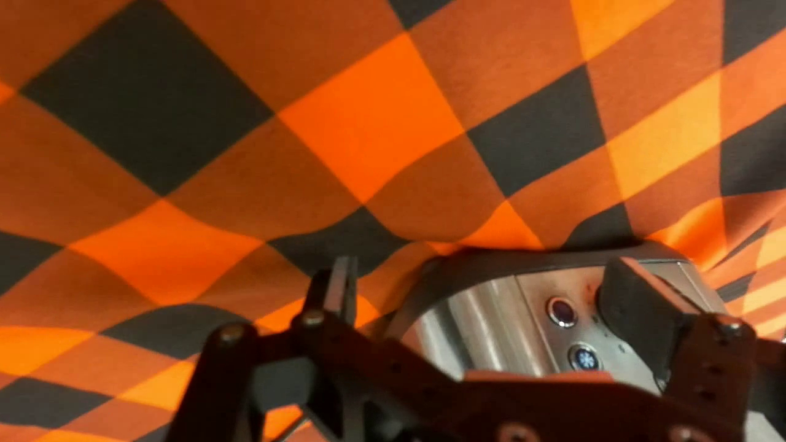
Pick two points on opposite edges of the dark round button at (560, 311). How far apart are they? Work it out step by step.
Actual size ≈ 1.1 cm
Endpoints: (550, 299), (572, 325)
Size in the image = √((572 - 550)² + (325 - 299)²) = 34 px
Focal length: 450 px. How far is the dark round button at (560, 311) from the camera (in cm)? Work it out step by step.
Distance from the camera = focal length · actual size / size in the image = 450 · 1.1 / 34 = 14.6 cm
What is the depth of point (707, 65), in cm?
13.4
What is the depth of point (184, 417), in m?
0.083
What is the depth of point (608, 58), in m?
0.124
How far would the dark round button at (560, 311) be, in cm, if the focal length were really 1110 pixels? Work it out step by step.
Distance from the camera = focal length · actual size / size in the image = 1110 · 1.1 / 34 = 35.9 cm
